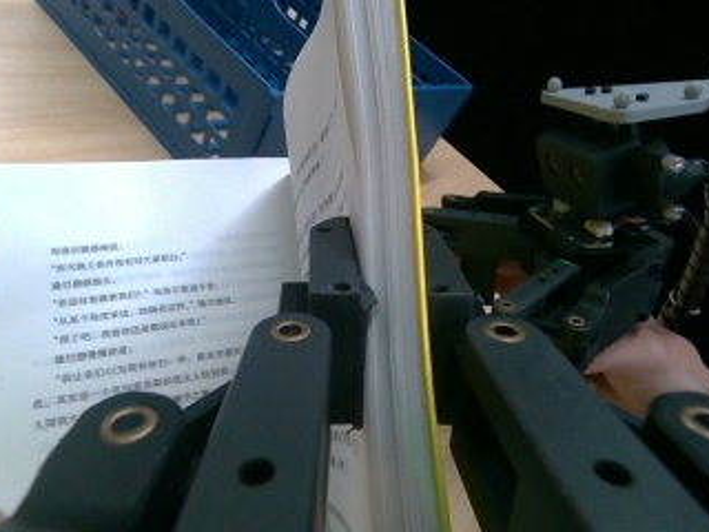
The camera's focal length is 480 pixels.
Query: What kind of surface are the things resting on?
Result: A light wooden tabletop.
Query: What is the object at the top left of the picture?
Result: It is a blue plastic basket with holes in its sides.
Query: Between point x=14, y=58 and the point at x=122, y=333, what's closest to the camera?
Result: the point at x=122, y=333
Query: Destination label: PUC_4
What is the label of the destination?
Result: The destination label is PUC_4.
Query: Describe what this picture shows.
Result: A black gripper holds part of an open book with printed Chinese text on a light wooden table, with a blue plastic basket behind it and another black gripper device and part of a hand on the right.
